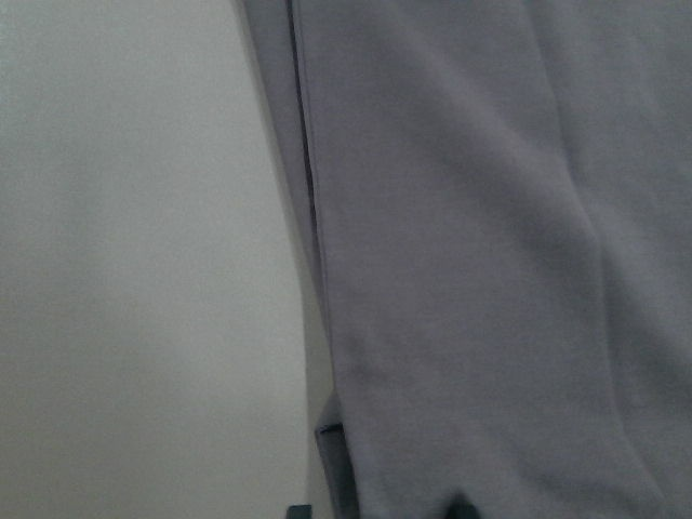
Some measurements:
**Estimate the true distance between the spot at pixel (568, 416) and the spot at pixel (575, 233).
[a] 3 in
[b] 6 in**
a

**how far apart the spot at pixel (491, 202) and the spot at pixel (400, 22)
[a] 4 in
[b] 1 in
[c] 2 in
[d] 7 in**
a

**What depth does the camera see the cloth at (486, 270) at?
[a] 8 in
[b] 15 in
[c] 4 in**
a

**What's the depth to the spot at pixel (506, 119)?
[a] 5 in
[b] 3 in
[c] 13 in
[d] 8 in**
d

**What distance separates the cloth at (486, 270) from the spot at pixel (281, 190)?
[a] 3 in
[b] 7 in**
a

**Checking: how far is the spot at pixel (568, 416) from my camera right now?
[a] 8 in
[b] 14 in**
a

